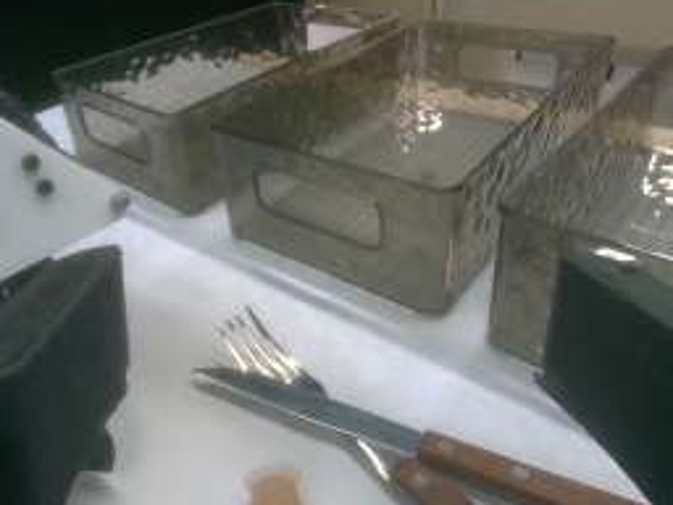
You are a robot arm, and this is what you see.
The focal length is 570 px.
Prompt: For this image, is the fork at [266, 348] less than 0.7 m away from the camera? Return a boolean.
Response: true

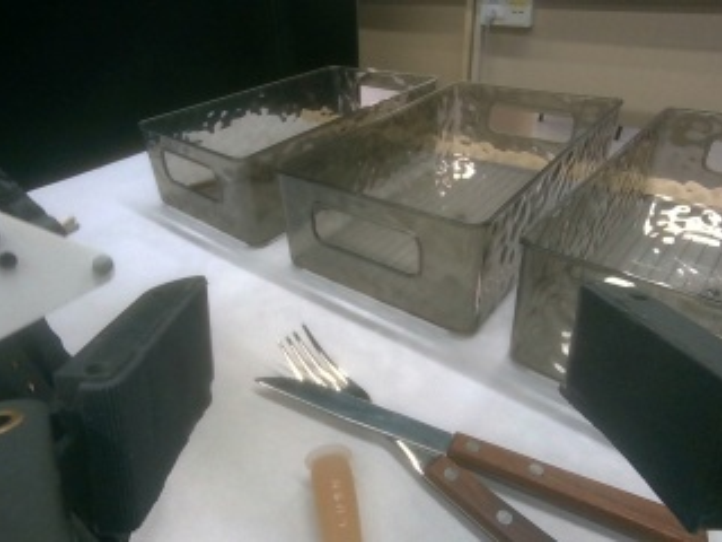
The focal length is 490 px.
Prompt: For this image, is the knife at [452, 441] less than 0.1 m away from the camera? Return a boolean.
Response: false

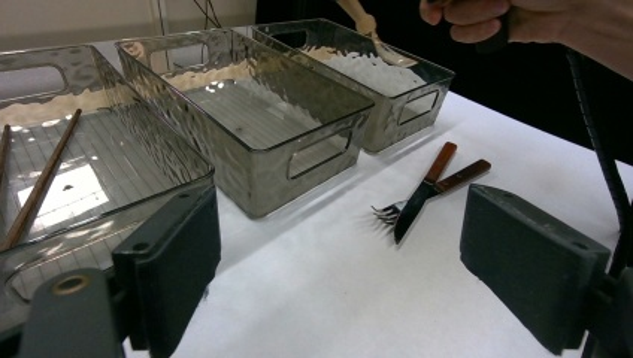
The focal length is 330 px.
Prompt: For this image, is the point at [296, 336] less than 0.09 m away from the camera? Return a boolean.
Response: false

